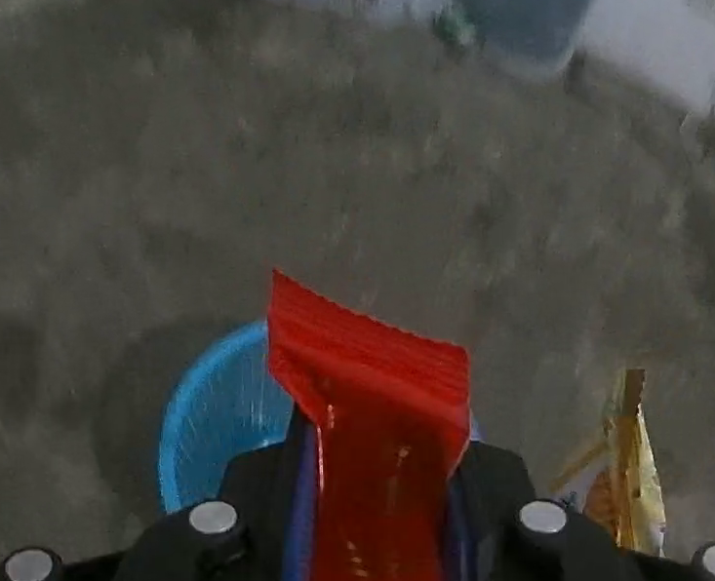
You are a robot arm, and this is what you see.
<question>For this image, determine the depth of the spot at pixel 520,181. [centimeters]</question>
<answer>Estimated at 95.5 cm.</answer>
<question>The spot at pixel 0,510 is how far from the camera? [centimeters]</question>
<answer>Maybe 53.2 cm.</answer>
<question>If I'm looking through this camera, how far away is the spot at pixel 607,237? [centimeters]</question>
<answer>Looks like 94.2 cm.</answer>
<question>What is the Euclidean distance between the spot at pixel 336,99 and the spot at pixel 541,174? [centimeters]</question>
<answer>Around 37.0 cm.</answer>
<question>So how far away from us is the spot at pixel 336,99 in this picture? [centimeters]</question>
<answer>That's 95.2 cm.</answer>
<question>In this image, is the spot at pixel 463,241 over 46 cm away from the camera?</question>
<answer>yes</answer>
